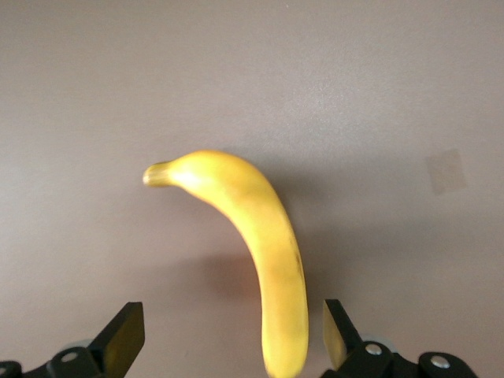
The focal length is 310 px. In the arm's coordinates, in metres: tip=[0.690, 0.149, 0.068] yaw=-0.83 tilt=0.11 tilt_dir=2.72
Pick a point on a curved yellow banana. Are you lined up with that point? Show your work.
Curved yellow banana: at (217, 177)
Going straight down, the gripper lands at: (252, 255)
Gap right in the picture ≈ -0.020 m
Gap up in the picture ≈ 0.066 m
Picture right, in the arm's axes = (cos(yaw), sin(yaw)) = (cos(-0.83), sin(-0.83)) = (0.675, -0.738)
Picture up, in the arm's axes = (-sin(yaw), cos(yaw)) = (0.738, 0.675)
Move = gap right * picture right + gap up * picture up = -0.020 * (0.675, -0.738) + 0.066 * (0.738, 0.675) = (0.035, 0.059) m
Goal = tip + move = (0.690, 0.149) + (0.035, 0.059) = (0.725, 0.208) m
Distance to move = sqrt(0.035^2 + 0.059^2) = 0.069 m
Lined up (within 0.02 m)? 0.069 >= 0.02, so no
